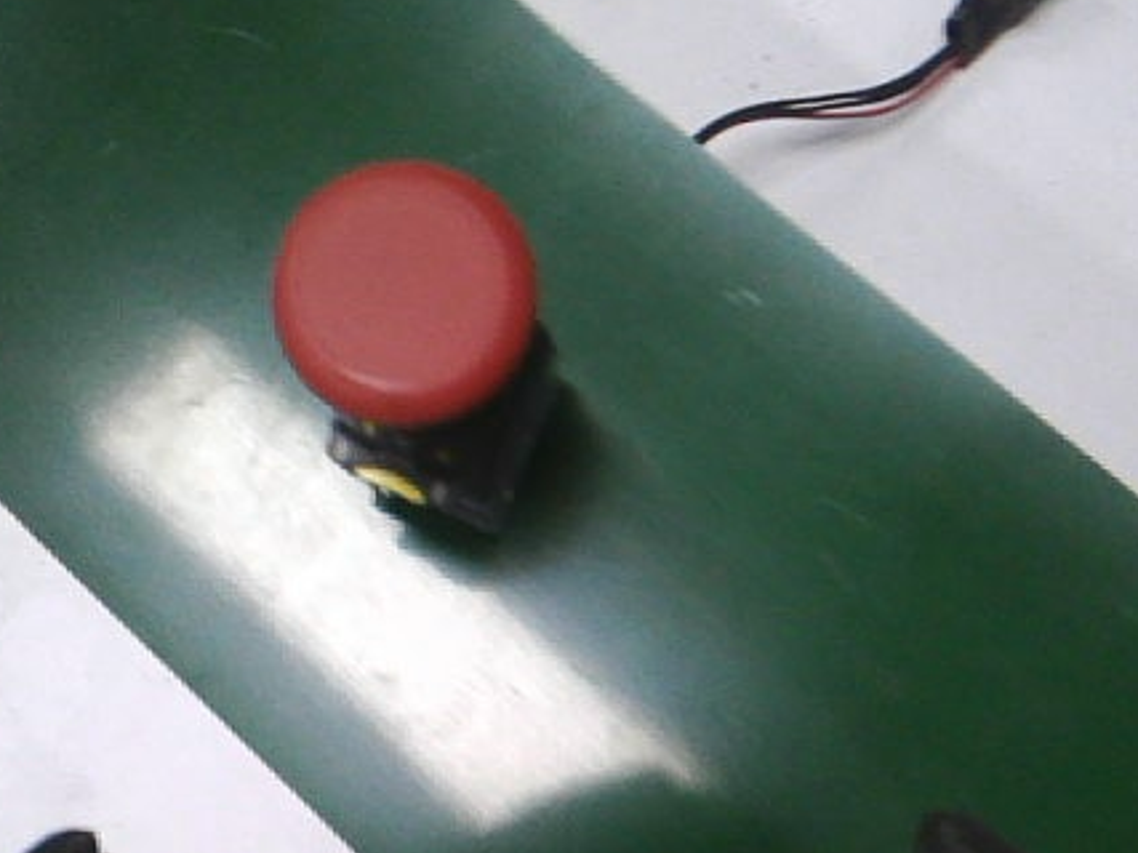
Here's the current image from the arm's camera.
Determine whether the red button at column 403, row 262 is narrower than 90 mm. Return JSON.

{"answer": true}

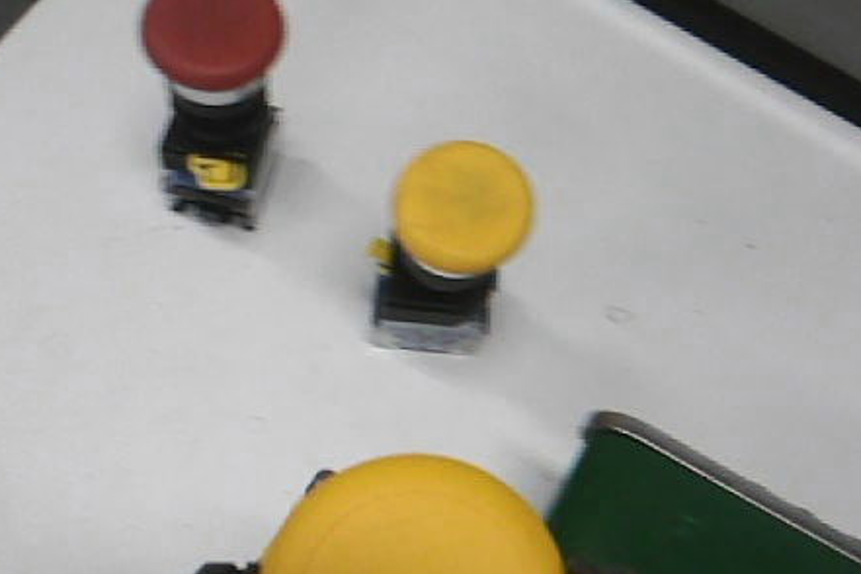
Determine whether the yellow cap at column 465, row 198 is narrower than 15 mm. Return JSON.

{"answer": false}

